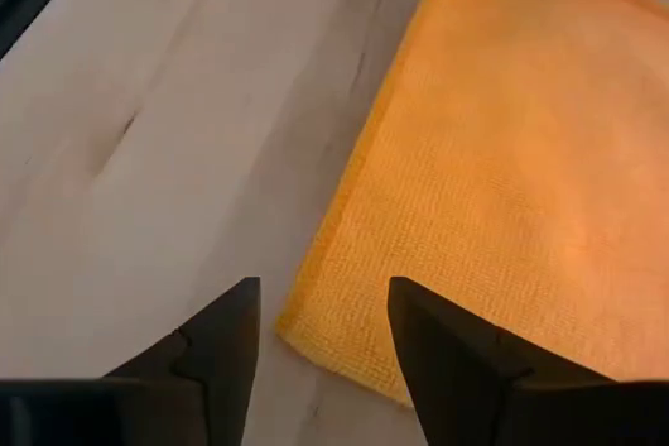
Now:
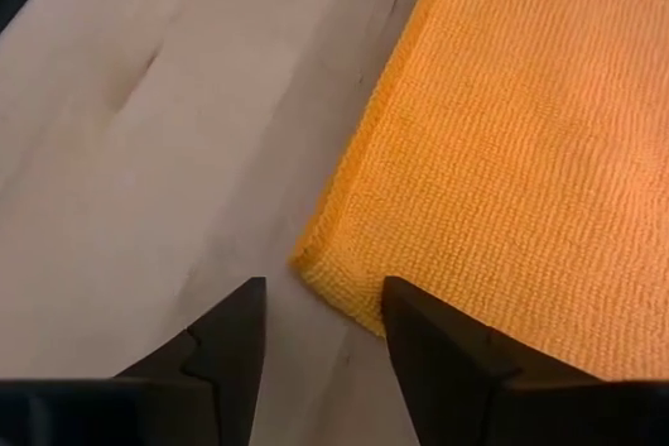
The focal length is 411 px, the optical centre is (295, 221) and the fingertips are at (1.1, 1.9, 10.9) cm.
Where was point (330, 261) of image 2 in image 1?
[310, 322]
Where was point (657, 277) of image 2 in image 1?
[587, 331]
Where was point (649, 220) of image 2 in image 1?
[580, 280]
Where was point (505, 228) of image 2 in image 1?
[464, 288]
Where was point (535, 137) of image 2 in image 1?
[488, 206]
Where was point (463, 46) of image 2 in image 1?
[426, 120]
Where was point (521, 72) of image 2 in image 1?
[476, 146]
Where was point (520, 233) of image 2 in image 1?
[477, 293]
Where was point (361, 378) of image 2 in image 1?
[336, 426]
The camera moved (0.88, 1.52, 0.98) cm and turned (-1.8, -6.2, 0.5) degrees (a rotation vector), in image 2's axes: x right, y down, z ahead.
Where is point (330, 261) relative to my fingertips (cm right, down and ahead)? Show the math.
Same point in image 1: (310, 322)
Lens distortion: small
Corrected for the turn = (310, 322) rotated by (1.8, 6.2, -0.5) degrees = (355, 309)
Disparity in y = 309 − 261 = 48 px
Pixels from centre = 309 − 221 = 88 px
Depth = (focal length × move down − pixels from centre × move ahead) / disparity = (411 × 1.52 − 88 × 0.98) / 48 = (624.72 − 86.24) / 48 = 538.48 / 48 = 11.2 cm
Right of the camera = (x − centre x) × depth / focal length = (330 − 295) × 11.2 / 411 = 1.0 cm
Down from the camera = (y − centre y) × depth / focal length = (261 − 221) × 11.2 / 411 = 1.1 cm
Offset = (right, down, depth) − fingertips = (1.0, 1.1, 11.2) − (1.1, 1.9, 10.9) = (-0.1, -0.8, 0.3) cm
Would closing now pinch that exact spot? maybe
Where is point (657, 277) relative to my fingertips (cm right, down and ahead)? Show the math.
Same point in image 1: (587, 331)
Lens distortion: small
Corrected for the turn = (587, 331) rotated by (1.8, 6.2, -0.5) degrees = (658, 323)
Disparity in y = 323 − 277 = 46 px
Pixels from centre = 323 − 221 = 102 px
Depth = (focal length × move down − pixels from centre × move ahead) / disparity = (411 × 1.52 − 102 × 0.98) / 46 = (624.72 − 99.96) / 46 = 524.76 / 46 = 11.4 cm
Right of the camera ≈ 10.2 cm
Down from the camera ≈ 1.6 cm
Offset = (right, down, depth) − fingertips = (10.2, 1.6, 11.4) − (1.1, 1.9, 10.9) = (9.1, -0.3, 0.5) cm
Would closing now pinch that exact spot? no
